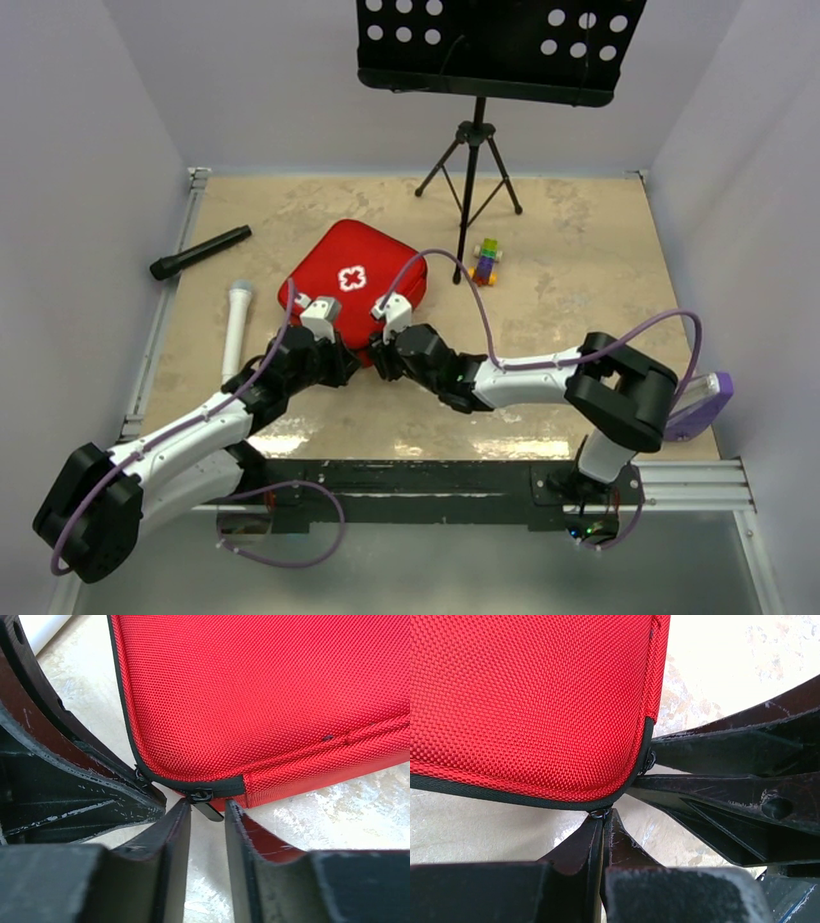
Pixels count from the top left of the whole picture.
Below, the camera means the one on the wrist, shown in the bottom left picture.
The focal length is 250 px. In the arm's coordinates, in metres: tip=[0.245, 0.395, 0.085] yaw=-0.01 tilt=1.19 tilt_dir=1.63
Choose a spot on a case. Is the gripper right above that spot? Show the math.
Case: pixel (256, 692)
Where the gripper would land: (207, 803)
Gap right in the image: about 0.031 m
Gap up in the image: about 0.052 m
Image right, in the arm's axes = (cos(yaw), sin(yaw)) = (cos(-0.01), sin(-0.01)) = (1.000, -0.010)
Image up, in the arm's axes = (-sin(yaw), cos(yaw)) = (0.010, 1.000)
Move = gap right * image right + gap up * image up = 0.031 * (1.000, -0.010) + 0.052 * (0.010, 1.000) = (0.032, 0.052) m
Goal = tip + move = (0.245, 0.395) + (0.032, 0.052) = (0.277, 0.447) m
Distance to move = sqrt(0.032^2 + 0.052^2) = 0.061 m
Lined up (within 0.02 m)? 0.061 >= 0.02, so no
